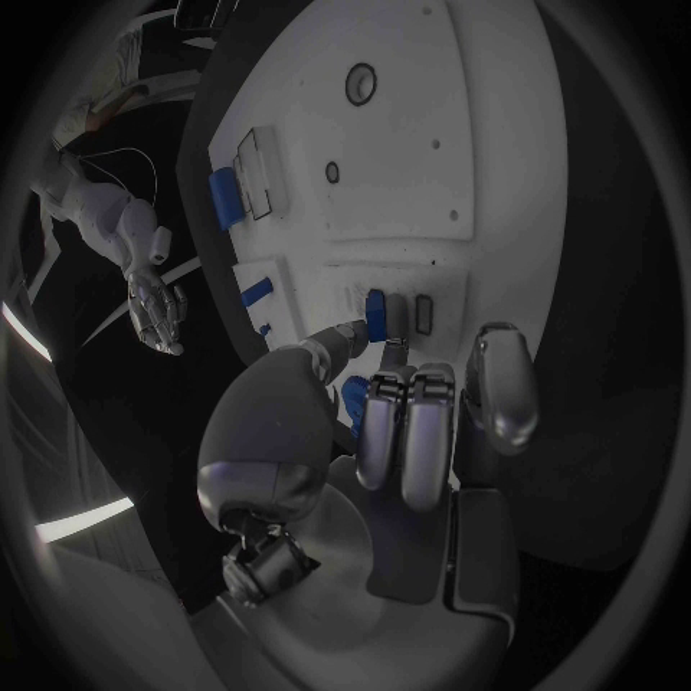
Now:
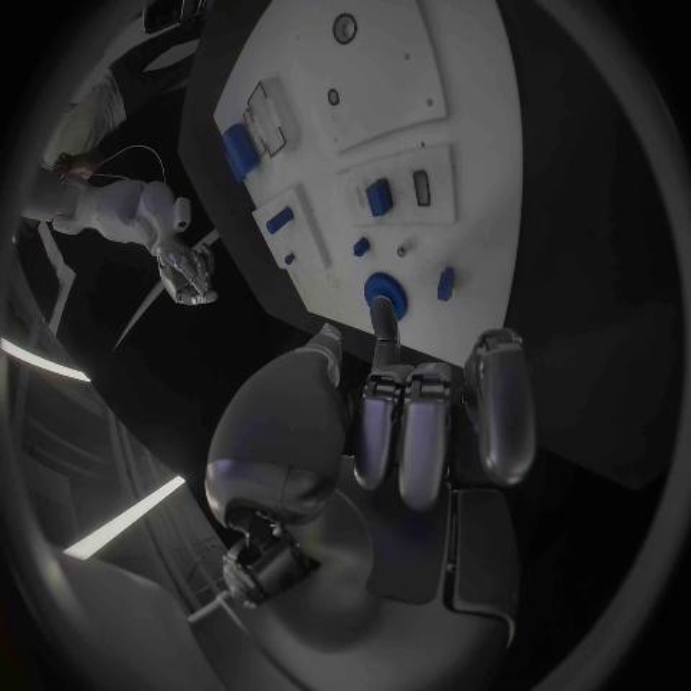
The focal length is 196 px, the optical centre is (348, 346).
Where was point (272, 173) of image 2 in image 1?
[256, 235]
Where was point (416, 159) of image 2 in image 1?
[423, 278]
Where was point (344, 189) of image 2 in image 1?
[331, 285]
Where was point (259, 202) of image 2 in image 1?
[242, 258]
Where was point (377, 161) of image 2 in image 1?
[375, 268]
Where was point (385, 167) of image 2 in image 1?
[383, 277]
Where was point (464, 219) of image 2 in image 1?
[466, 356]
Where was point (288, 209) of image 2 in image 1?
[268, 281]
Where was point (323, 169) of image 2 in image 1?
[310, 251]
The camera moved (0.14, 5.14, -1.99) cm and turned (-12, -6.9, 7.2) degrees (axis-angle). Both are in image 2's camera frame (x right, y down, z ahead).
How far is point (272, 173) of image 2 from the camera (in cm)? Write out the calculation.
Same point in image 1: (256, 235)
Lens distortion: too large to triangulate
Estimated depth ~ 22.2 cm
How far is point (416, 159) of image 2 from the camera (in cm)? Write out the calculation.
Same point in image 1: (423, 278)
Lens distortion: too large to triangulate
Estimated depth ~ 11.5 cm
